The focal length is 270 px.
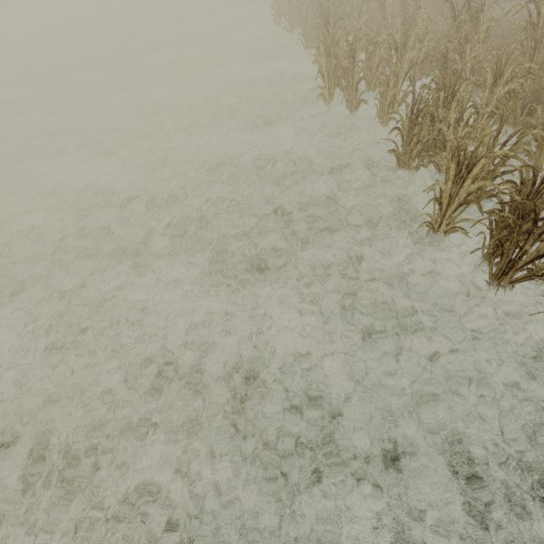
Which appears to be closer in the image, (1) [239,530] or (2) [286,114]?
(1) [239,530]

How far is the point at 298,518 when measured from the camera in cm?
295

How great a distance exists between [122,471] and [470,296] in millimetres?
5354

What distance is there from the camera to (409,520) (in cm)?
276

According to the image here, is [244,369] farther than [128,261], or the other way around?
[128,261]

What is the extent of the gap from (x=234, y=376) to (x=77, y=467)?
7.97ft

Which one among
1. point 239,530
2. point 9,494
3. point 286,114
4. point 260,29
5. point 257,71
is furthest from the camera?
point 260,29

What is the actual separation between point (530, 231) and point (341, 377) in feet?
8.97

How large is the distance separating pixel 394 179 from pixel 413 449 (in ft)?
15.6

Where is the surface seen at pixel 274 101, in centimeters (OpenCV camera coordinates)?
(10, -563, 898)

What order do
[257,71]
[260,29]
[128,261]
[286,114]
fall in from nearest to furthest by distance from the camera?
1. [128,261]
2. [286,114]
3. [257,71]
4. [260,29]

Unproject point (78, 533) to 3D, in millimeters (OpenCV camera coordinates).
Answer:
(-2354, 3181, 3311)

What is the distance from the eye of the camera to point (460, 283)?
405 centimetres

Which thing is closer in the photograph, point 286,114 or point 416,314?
point 416,314

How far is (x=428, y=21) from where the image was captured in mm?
6289

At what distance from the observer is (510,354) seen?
3.39 metres

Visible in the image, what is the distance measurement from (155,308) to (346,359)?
3.49 metres

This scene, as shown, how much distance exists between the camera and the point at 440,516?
2.72 meters

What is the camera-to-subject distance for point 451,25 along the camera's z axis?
6094mm

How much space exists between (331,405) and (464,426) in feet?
4.87

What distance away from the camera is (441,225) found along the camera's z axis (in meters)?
4.21

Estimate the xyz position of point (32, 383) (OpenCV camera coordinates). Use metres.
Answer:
(-4.13, 1.93, 4.70)

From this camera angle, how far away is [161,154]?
28.2ft
